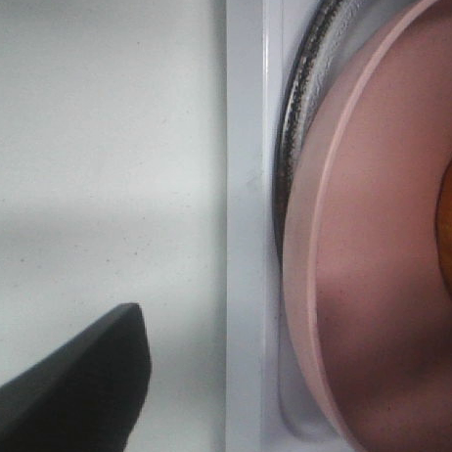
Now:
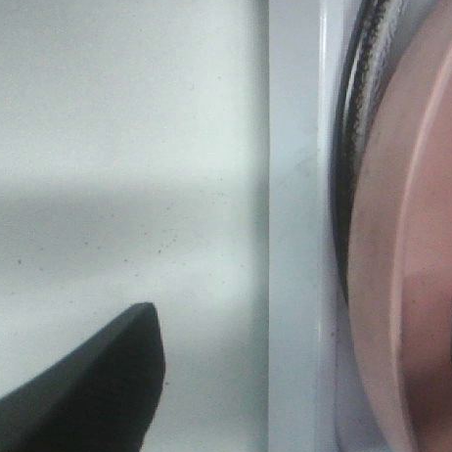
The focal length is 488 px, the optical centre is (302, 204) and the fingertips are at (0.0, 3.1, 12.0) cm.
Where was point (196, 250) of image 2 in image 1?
[166, 253]
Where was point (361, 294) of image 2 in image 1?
[291, 285]
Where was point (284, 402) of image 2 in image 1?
[238, 384]
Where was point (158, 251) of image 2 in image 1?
[135, 253]
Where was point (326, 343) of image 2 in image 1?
[271, 327]
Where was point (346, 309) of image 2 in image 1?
[283, 297]
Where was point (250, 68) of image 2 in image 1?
[213, 104]
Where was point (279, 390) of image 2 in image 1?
[234, 370]
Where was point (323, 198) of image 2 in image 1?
[267, 208]
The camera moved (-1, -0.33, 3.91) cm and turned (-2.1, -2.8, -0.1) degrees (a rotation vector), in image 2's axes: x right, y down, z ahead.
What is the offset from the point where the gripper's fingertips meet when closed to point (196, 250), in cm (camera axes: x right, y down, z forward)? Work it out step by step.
Match in image 1: (166, 253)
Lens distortion: small
Corrected for the turn = (166, 253) rotated by (2.1, 2.8, 0.1) degrees = (192, 234)
Parallax in y = 234 - 250 = -16 px
Pixels from centre = 234 - 204 = 30 px
Depth = (focal length * move down - pixels from centre * move ahead) / parallax = (488 * (-0.33) - 30 * 3.91) / (-16) = (-161.04 - 117.3) / (-16) = -278.34 / (-16) = 17.4 cm
Right of the camera = (x - centre x) * depth / focal length = (196 - 302) * 17.4 / 488 = -3.8 cm
Down from the camera = (y - centre y) * depth / focal length = (250 - 204) * 17.4 / 488 = 1.6 cm
Offset = (right, down, depth) - fingertips = (-3.8, 1.6, 17.4) - (0.0, 3.1, 12.0) = (-3.8, -1.5, 5.4) cm
Between the fingers? no
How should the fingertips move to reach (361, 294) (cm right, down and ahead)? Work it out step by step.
Match in image 1: (291, 285)
Lens distortion: small
Corrected for the turn = (291, 285) rotated by (2.1, 2.8, 0.1) degrees = (315, 267)
Parallax in x = 315 - 361 = -46 px
Pixels from centre = 315 - 302 = 13 px
Depth = (focal length * move right - pixels from centre * move ahead) / parallax = (488 * (-1) - 13 * 3.91) / (-46) = (-488 - 50.83) / (-46) = -538.83 / (-46) = 11.7 cm
Right of the camera = (x - centre x) * depth / focal length = (361 - 302) * 11.7 / 488 = 1.4 cm
Down from the camera = (y - centre y) * depth / focal length = (294 - 204) * 11.7 / 488 = 2.2 cm
Offset = (right, down, depth) - fingertips = (1.4, 2.2, 11.7) - (0.0, 3.1, 12.0) = (1.4, -0.9, -0.3) cm
Between the fingers? maybe
